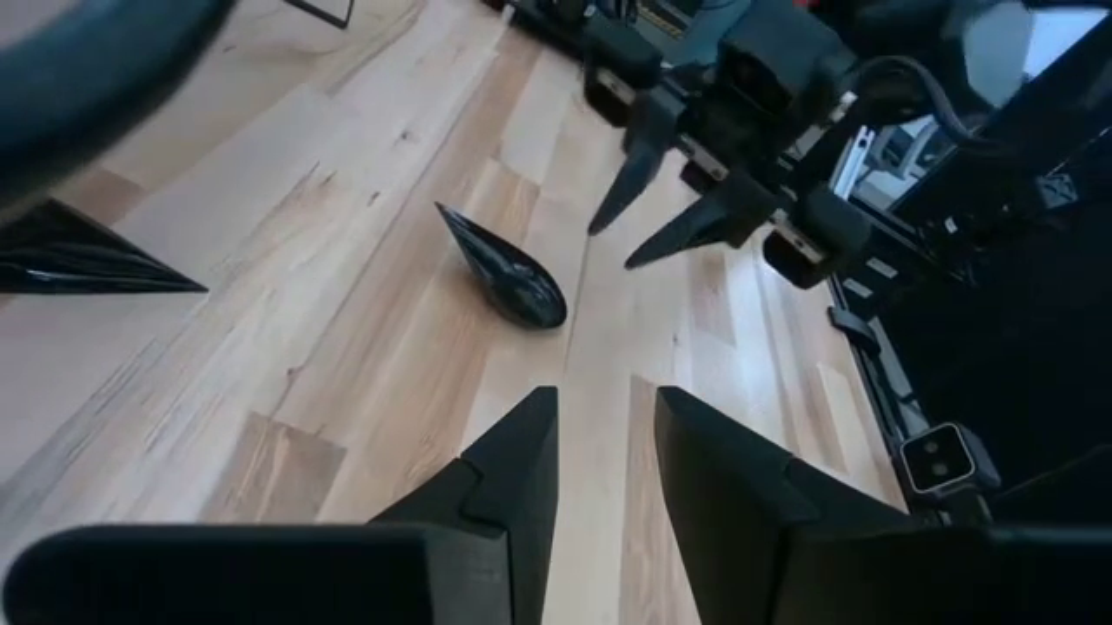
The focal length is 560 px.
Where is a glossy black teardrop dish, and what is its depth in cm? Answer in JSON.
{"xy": [523, 294], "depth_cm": 31.8}
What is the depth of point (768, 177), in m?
0.302
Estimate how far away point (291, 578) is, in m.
0.036
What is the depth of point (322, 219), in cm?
30.4
